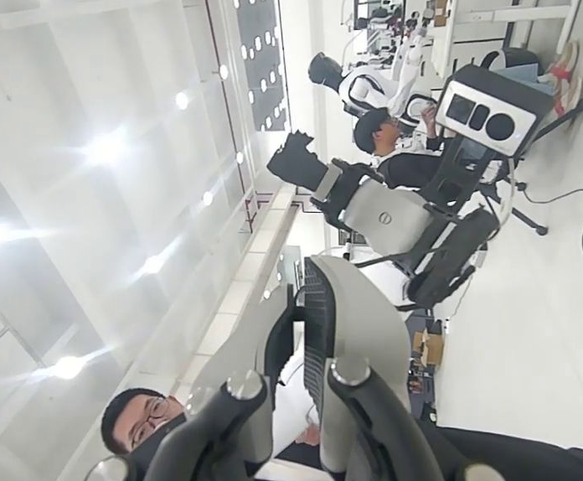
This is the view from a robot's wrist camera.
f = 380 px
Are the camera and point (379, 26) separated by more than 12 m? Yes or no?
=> no
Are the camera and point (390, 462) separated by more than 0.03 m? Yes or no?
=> yes
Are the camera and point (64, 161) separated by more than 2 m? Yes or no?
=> yes
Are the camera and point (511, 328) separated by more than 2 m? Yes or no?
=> yes
